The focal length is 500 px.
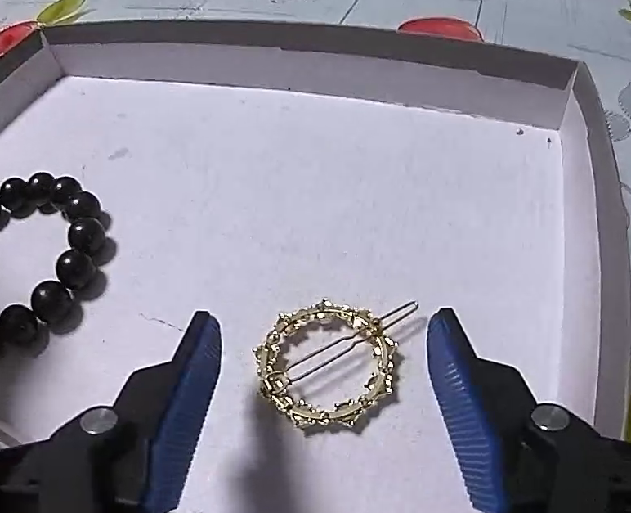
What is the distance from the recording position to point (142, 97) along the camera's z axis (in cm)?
24.3

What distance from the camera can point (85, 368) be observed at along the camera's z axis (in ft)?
0.498

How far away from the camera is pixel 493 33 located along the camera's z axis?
26.6 centimetres

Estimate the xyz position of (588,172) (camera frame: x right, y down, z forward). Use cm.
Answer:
(9.5, -2.7, 15.5)

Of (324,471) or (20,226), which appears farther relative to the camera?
(20,226)

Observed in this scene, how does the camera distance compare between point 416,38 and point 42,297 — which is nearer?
point 42,297

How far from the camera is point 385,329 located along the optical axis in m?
0.152

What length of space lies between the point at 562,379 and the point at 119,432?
0.393ft

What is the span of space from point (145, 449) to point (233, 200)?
5.09 inches

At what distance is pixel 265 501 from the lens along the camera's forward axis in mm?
125

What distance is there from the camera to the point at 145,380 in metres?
0.090

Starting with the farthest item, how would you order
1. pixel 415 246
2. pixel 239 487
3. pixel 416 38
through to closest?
pixel 416 38
pixel 415 246
pixel 239 487

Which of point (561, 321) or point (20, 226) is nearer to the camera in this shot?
point (561, 321)

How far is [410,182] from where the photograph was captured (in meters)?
0.190

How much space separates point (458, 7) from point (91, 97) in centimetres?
23.3

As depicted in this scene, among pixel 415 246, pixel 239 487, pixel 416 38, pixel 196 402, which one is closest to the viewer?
pixel 196 402

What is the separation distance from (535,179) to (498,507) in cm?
14.7

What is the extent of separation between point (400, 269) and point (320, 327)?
0.034 meters

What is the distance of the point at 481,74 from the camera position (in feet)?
0.632

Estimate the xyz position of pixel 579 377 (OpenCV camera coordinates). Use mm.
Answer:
(72, 35, 122)

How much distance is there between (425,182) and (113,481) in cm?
15.4

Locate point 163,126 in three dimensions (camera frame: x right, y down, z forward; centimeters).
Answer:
(-7.3, -6.1, 22.6)

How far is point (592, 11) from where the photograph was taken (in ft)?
0.927
